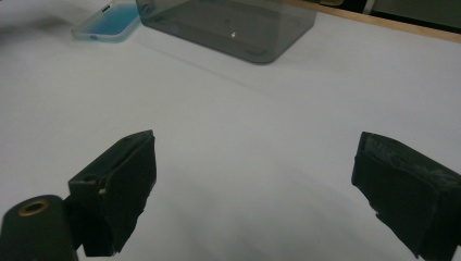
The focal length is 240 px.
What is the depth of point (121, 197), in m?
0.07
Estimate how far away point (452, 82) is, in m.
0.25
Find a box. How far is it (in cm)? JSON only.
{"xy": [228, 24], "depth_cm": 35.5}
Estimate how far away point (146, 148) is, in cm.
8.3
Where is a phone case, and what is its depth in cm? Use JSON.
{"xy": [106, 22], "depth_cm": 36.1}
